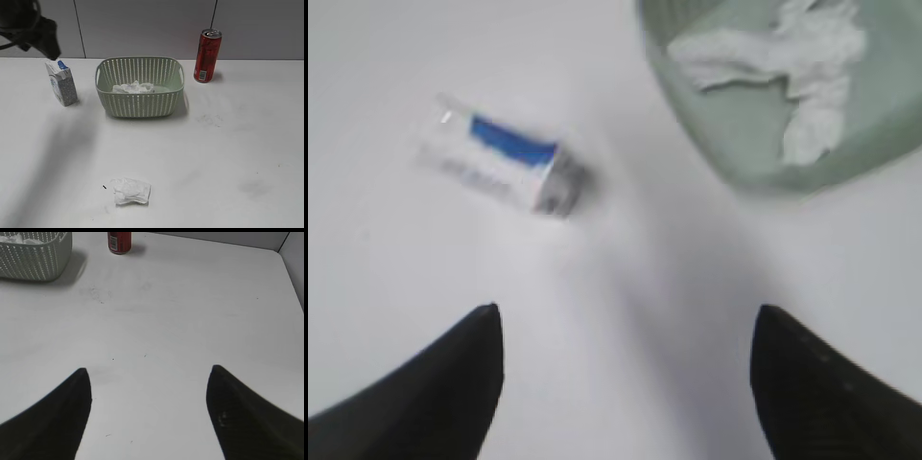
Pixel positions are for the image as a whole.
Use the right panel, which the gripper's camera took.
[request] How far does the hand have to reach forward to get level with the basket located at (692, 134) in cm? Round it.
[reply] 24cm
[request] How much do the fingers need to go left or right to get in line with the basket located at (692, 134) in cm? Round it.
[reply] right by 5cm
